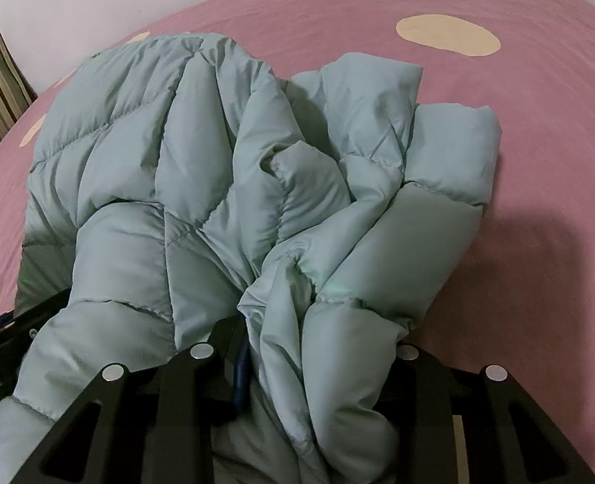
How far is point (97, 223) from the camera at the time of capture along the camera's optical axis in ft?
0.445

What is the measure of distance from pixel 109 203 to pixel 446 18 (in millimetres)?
385

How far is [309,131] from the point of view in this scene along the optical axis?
123mm

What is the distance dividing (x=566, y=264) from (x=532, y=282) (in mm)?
26

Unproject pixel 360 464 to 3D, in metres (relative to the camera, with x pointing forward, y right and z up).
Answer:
(0.063, 0.015, -0.058)

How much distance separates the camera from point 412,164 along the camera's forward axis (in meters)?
0.101

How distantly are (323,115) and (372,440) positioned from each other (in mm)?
119

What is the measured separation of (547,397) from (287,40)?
37.5cm

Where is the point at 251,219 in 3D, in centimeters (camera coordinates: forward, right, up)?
(10.6, -1.6, 0.8)

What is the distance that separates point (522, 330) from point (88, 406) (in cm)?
16.1

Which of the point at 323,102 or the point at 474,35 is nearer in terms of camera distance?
the point at 323,102

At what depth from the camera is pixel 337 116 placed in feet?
0.382

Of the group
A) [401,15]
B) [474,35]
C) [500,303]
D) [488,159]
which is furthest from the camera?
[401,15]

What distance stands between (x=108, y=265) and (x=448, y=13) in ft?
1.388

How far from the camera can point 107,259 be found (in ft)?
0.404

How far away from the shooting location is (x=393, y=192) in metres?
0.098

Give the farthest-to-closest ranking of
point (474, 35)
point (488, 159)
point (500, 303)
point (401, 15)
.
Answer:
point (401, 15)
point (474, 35)
point (500, 303)
point (488, 159)

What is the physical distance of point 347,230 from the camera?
9.3 centimetres

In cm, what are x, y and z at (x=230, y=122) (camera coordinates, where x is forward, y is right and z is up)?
(12.2, -2.9, 5.1)

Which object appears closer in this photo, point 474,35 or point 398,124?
point 398,124

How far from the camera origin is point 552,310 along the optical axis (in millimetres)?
105

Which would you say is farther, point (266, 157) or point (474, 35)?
point (474, 35)

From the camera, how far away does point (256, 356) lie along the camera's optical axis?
0.284ft
